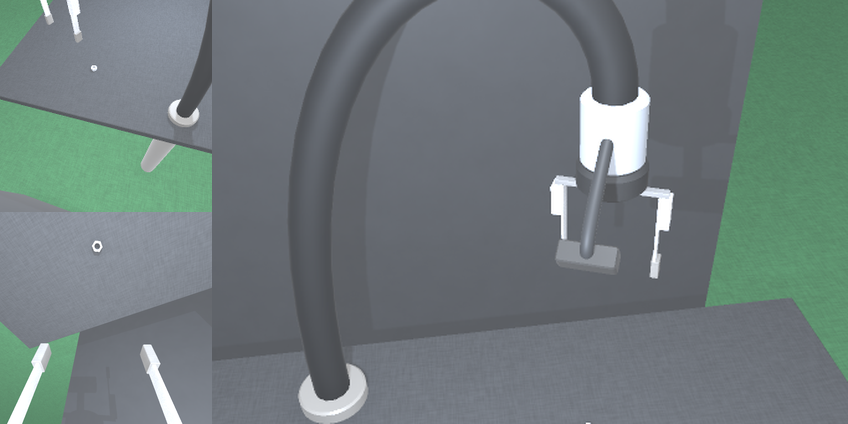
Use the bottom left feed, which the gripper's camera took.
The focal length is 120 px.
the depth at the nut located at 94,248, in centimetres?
26.0 centimetres or so.
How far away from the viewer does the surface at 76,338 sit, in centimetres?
Approximately 141.1 centimetres.
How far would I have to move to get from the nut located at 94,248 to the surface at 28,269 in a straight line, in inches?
Straight line: 6.7 inches.
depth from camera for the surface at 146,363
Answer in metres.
0.126 metres, roughly.
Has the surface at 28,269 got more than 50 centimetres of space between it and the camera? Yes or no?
No.
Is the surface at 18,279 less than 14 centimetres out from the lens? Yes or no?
No.
